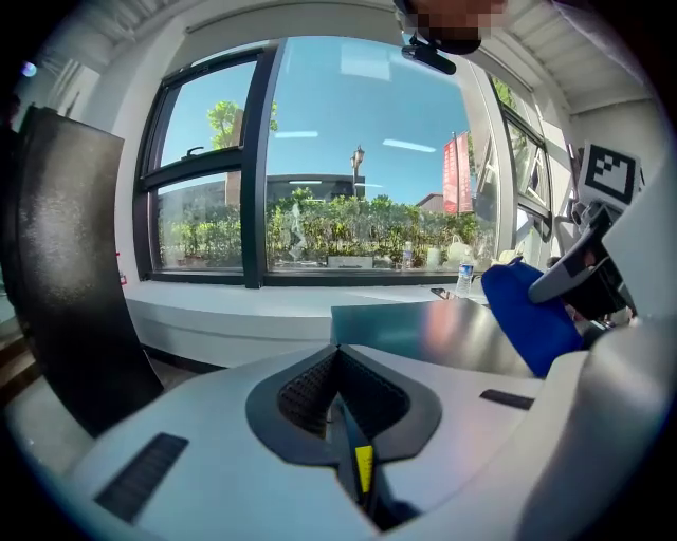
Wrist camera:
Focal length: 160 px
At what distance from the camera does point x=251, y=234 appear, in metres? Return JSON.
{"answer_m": 0.677}
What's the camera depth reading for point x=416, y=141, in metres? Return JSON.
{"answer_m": 0.754}
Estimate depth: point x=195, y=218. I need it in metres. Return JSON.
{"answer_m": 0.741}
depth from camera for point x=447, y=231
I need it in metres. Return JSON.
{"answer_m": 0.899}
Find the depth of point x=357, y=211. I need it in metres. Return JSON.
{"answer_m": 0.831}
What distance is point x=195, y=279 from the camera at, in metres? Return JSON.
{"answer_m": 0.734}
